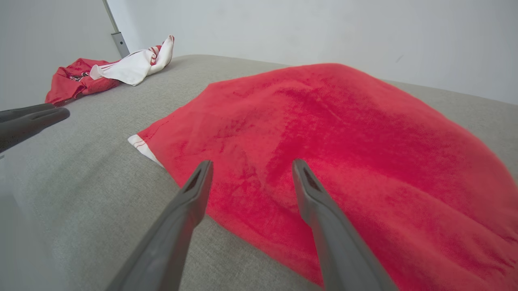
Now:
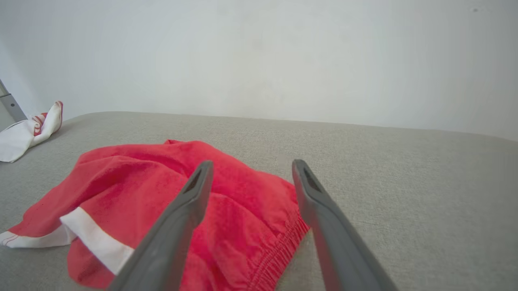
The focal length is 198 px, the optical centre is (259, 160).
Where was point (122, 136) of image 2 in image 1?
[231, 74]
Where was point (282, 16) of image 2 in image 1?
out of view
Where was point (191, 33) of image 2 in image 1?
out of view
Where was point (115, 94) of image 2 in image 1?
[211, 39]
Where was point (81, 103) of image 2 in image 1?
[178, 47]
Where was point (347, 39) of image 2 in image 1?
out of view
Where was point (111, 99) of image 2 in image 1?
[206, 44]
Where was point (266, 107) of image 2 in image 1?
[375, 64]
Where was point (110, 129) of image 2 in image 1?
[217, 67]
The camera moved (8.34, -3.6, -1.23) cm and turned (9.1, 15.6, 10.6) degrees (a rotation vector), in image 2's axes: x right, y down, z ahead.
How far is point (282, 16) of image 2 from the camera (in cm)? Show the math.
Same point in image 1: out of view, so can't triangulate
Depth by eye ≈ 46.8 cm
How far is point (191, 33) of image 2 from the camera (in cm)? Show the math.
Same point in image 1: out of view, so can't triangulate
Depth by eye ≈ 54.3 cm
